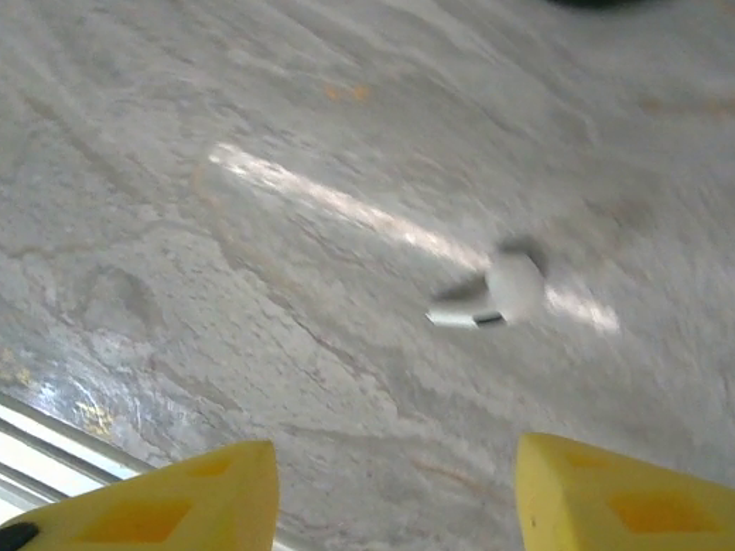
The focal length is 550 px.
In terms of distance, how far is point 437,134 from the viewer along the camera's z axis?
0.437 feet

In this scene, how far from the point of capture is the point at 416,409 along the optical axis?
6.84 inches

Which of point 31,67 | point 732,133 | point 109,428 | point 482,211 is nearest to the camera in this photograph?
point 732,133

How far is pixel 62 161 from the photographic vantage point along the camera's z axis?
17.2 cm

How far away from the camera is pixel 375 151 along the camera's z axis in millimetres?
140

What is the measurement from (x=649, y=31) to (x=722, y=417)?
4.00 inches

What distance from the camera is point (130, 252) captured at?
0.592 feet

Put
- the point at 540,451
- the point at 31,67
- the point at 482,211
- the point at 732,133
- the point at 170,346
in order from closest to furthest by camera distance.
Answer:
the point at 540,451 → the point at 732,133 → the point at 482,211 → the point at 31,67 → the point at 170,346

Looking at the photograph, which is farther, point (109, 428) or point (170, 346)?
point (109, 428)

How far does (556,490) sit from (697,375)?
0.299 ft

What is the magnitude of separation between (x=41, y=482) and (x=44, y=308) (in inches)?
4.07

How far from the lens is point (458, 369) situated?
6.38 inches

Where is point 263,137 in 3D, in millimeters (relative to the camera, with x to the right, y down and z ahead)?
(-28, -37, 148)

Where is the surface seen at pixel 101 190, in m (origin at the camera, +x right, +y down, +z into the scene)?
(-0.082, -0.027, 0.173)

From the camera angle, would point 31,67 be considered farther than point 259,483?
Yes

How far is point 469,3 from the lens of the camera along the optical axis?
118 millimetres

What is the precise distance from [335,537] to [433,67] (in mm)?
174

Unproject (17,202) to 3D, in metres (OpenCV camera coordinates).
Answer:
(-0.116, -0.024, 0.186)

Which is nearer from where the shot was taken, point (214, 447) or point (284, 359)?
point (284, 359)

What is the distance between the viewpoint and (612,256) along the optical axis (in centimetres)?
13.3

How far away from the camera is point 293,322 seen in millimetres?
173

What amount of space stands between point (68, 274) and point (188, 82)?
3.49 inches

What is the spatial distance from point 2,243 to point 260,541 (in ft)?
0.542
